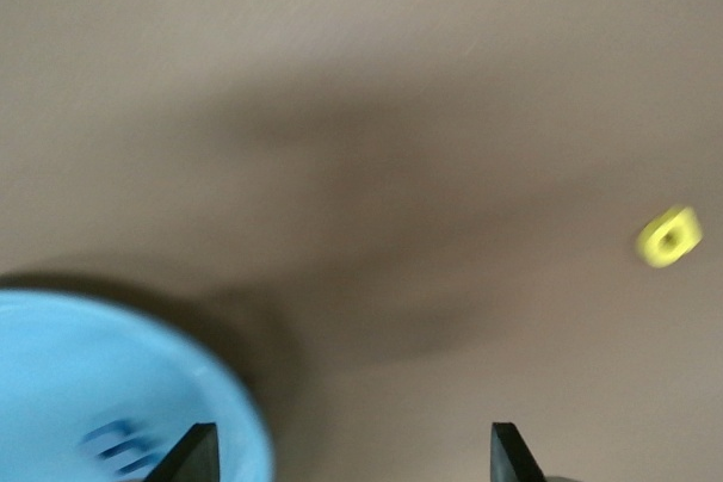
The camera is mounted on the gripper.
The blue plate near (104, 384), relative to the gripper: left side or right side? Left.
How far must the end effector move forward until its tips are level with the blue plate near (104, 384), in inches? Around 2.1 inches.
